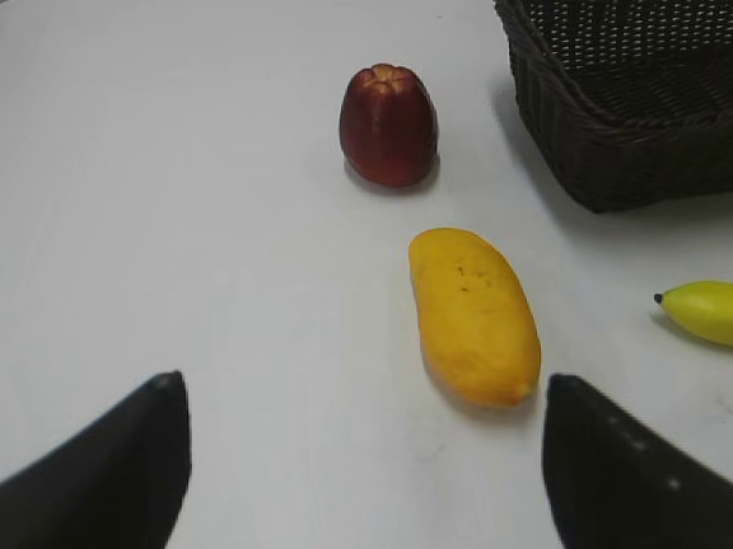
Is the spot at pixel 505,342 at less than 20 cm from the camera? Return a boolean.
false

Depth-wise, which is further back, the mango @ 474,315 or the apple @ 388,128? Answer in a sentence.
Seen from the camera, of the mango @ 474,315 and the apple @ 388,128 the further one is the apple.

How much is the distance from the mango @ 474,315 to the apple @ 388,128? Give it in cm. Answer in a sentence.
The direct distance between the mango @ 474,315 and the apple @ 388,128 works out to 16.7 cm.

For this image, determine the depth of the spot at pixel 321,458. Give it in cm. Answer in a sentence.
The camera depth at the spot at pixel 321,458 is 35.1 cm.

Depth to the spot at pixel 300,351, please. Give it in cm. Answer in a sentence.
From the look of it, the spot at pixel 300,351 is 39.2 cm from the camera.

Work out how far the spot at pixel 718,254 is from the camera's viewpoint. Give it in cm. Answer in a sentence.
The distance between the lens and the spot at pixel 718,254 is 44.3 cm.

